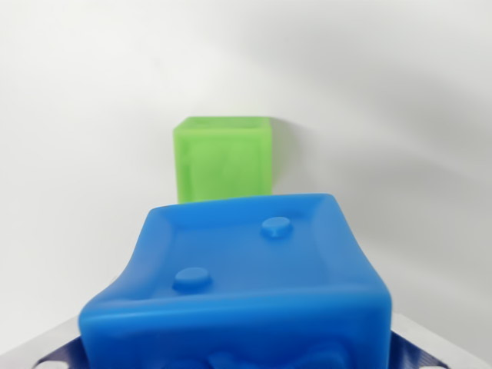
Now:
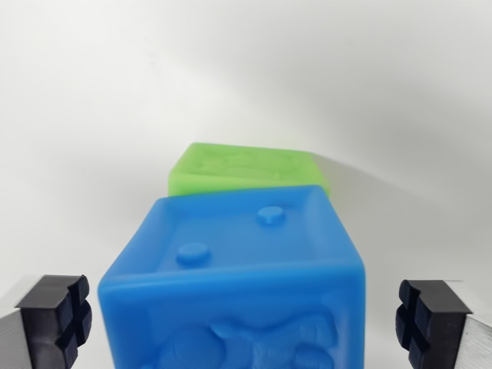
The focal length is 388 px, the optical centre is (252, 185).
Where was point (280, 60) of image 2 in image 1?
[242, 55]
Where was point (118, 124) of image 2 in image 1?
[137, 108]
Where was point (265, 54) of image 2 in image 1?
[231, 52]
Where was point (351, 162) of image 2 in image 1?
[298, 121]
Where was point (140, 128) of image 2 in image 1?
[152, 110]
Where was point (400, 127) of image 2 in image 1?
[327, 93]
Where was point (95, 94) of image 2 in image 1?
[121, 89]
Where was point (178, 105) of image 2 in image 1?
[176, 92]
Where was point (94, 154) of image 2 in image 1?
[123, 131]
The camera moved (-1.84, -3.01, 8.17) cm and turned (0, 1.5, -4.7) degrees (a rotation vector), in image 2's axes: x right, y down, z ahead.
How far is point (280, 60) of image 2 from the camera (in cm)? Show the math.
Same point in image 1: (242, 55)
Lens distortion: small
Corrected for the turn = (242, 55) rotated by (0, -1.5, 4.7) degrees = (243, 54)
Disparity in x = 243 − 280 = -37 px
Pixels from centre = 243 − 252 = -9 px
Depth = (focal length × move right − pixels from centre × move ahead) / disparity = (388 × (-1.84) − (-9) × 8.17) / (-37) = (-713.92 − (-73.53)) / (-37) = -640.39 / (-37) = 17.3 cm
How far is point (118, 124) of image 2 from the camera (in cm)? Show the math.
Same point in image 1: (137, 108)
Lens distortion: small
Corrected for the turn = (137, 108) rotated by (0, -1.5, 4.7) degrees = (133, 98)
Disparity in y = 98 − 124 = -26 px
Pixels from centre = 98 − 185 = -87 px
Depth = (focal length × move down − pixels from centre × move ahead) / disparity = (388 × (-3.01) − (-87) × 8.17) / (-26) = (-1167.88 − (-710.79)) / (-26) = -457.09 / (-26) = 17.6 cm
